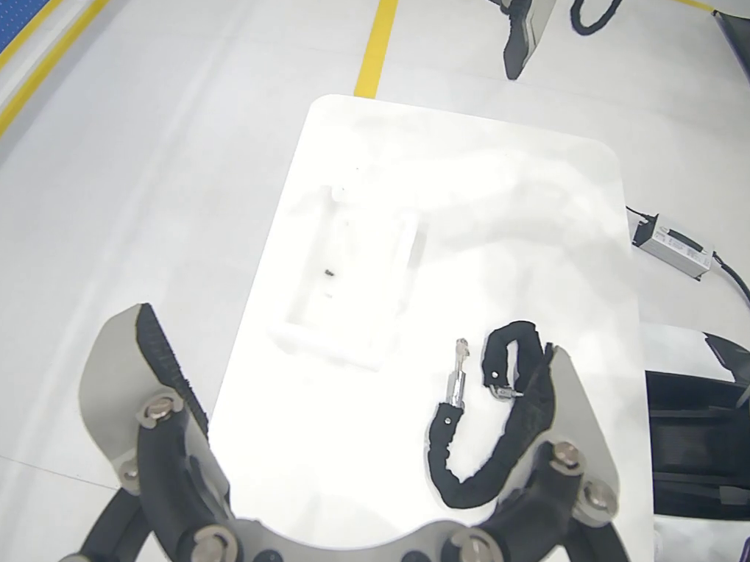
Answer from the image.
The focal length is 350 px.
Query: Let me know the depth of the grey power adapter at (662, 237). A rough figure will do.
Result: 1272 millimeters
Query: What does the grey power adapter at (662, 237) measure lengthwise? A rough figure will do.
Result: 293 millimeters
